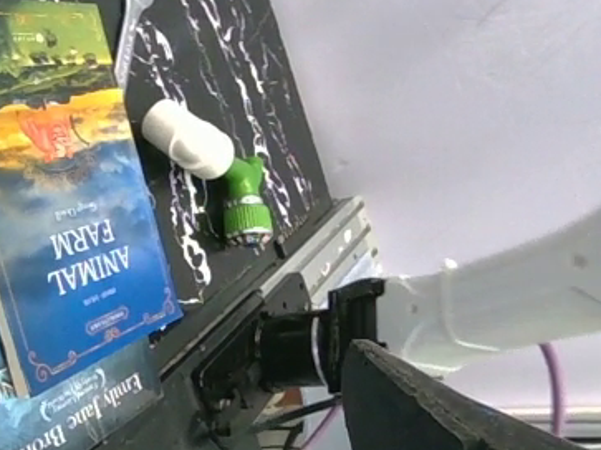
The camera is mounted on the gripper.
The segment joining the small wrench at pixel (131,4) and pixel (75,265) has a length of 234 millimeters.
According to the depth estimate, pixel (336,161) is 835 millimeters from the camera.
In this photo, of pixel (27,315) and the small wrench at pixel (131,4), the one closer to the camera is pixel (27,315).
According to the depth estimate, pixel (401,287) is 509 millimeters from the camera.
